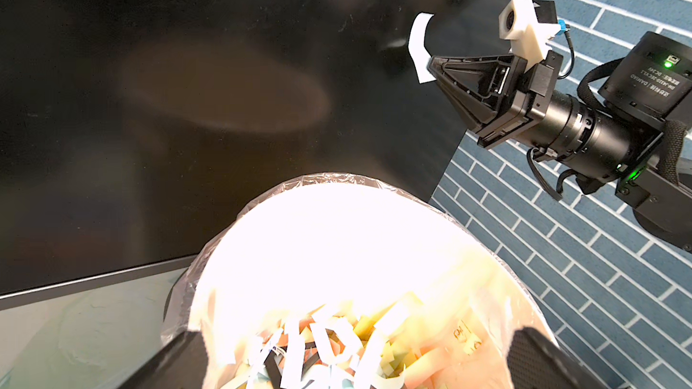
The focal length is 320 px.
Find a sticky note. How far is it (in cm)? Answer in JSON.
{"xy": [418, 39], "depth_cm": 34.1}
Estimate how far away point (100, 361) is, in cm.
38.7
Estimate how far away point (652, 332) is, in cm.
57.6
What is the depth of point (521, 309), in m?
0.270
